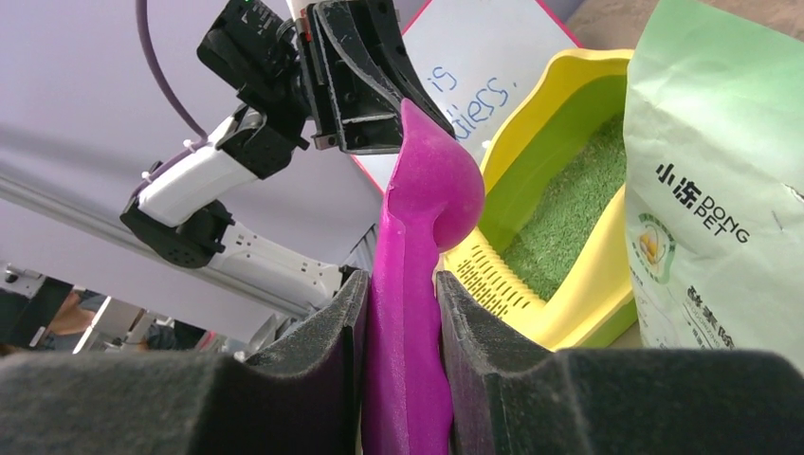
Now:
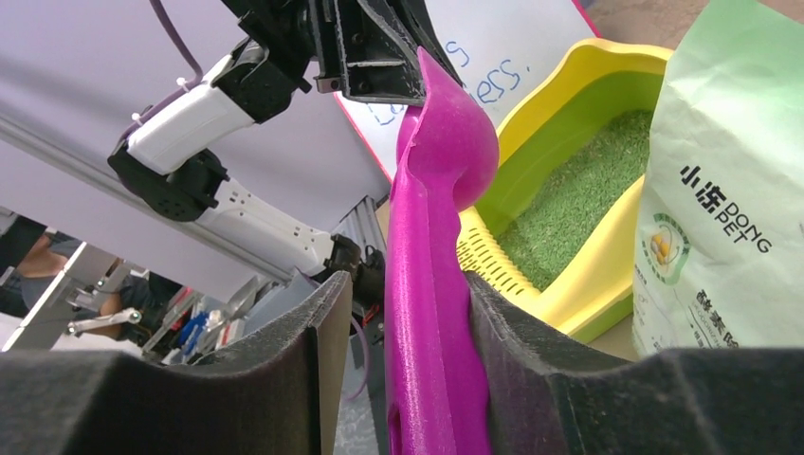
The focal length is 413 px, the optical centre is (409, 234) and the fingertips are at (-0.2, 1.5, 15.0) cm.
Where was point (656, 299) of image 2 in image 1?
[654, 299]
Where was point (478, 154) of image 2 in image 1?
[457, 188]
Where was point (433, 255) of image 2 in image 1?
[407, 281]
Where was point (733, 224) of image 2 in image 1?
[711, 217]
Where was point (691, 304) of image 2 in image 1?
[685, 301]
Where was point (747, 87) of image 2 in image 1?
[704, 83]
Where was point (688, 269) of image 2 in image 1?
[677, 266]
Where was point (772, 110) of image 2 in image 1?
[728, 102]
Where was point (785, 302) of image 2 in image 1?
[769, 291]
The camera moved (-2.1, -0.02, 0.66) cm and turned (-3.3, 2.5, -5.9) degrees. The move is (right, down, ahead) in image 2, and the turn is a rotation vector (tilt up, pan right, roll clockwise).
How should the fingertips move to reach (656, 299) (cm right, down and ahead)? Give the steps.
Same point in image 1: (654, 299)
Lens distortion: small
With the camera's turn undone = (654, 299) rotated by (3.3, -2.5, 5.9) degrees = (622, 297)
Disparity in x = 622 - 656 = -34 px
Pixels from centre = 622 - 409 = 213 px
Depth = (focal length × move right - pixels from centre × move ahead) / disparity = (413 × (-2.1) - 213 × 0.66) / (-34) = (-867.3 - 140.58) / (-34) = -1007.88 / (-34) = 29.6 cm
Right of the camera ≈ 17.9 cm
Down from the camera ≈ 4.7 cm
From the fingertips = (right, down, depth) - fingertips = (17.9, 4.7, 29.6) - (-0.2, 1.5, 15.0) = (18.1, 3.2, 14.6) cm
Between the fingers? no
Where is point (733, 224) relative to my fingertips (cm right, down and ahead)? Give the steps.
Same point in image 1: (711, 217)
Lens distortion: small
With the camera's turn undone = (711, 217) rotated by (3.3, -2.5, 5.9) degrees = (686, 223)
Disparity in x = 686 - 733 = -47 px
Pixels from centre = 686 - 409 = 277 px
Depth = (focal length × move right - pixels from centre × move ahead) / disparity = (413 × (-2.1) - 277 × 0.66) / (-47) = (-867.3 - 182.82) / (-47) = -1050.12 / (-47) = 22.3 cm
Right of the camera ≈ 17.7 cm
Down from the camera ≈ -0.6 cm
From the fingertips = (right, down, depth) - fingertips = (17.7, -0.6, 22.3) - (-0.2, 1.5, 15.0) = (17.9, -2.1, 7.3) cm
Between the fingers? no
